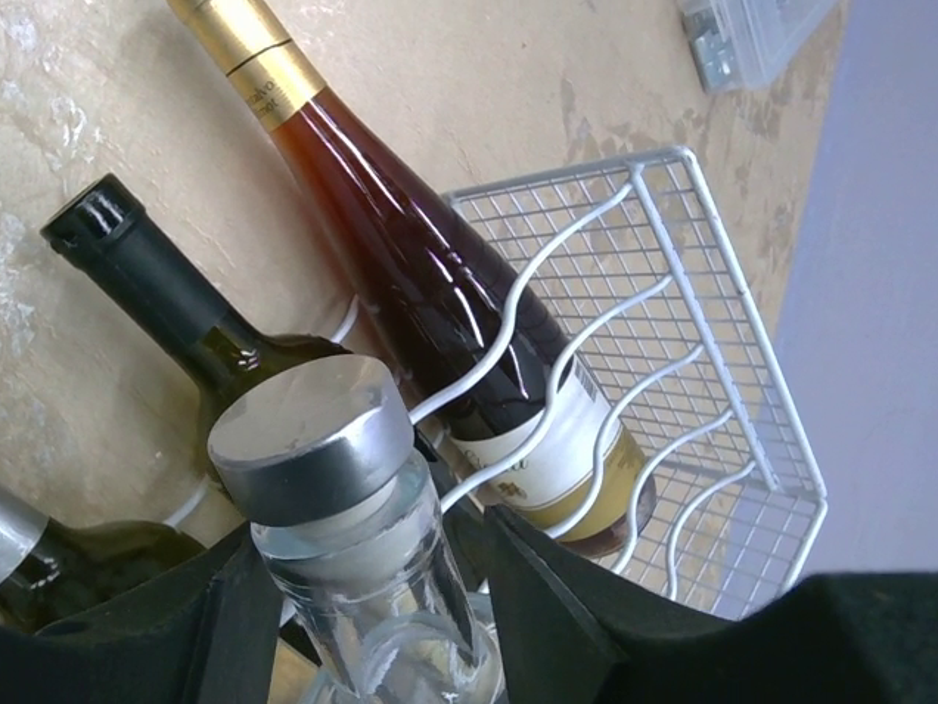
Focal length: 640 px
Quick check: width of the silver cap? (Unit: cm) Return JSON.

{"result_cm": 3.3}

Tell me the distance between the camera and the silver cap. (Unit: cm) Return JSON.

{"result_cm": 10.1}

